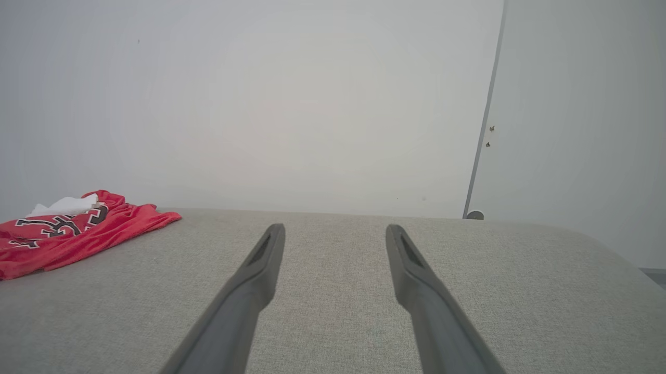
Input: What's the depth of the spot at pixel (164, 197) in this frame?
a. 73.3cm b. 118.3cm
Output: a. 73.3cm
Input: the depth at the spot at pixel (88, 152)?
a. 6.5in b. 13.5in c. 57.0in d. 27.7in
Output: d. 27.7in
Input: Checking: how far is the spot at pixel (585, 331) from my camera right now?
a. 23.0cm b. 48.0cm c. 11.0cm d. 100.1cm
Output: a. 23.0cm
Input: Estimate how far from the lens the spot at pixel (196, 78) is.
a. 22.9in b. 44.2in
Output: a. 22.9in
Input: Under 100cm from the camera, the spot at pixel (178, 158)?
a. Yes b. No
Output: a. Yes
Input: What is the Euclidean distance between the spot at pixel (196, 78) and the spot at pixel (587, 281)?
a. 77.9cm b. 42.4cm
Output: a. 77.9cm
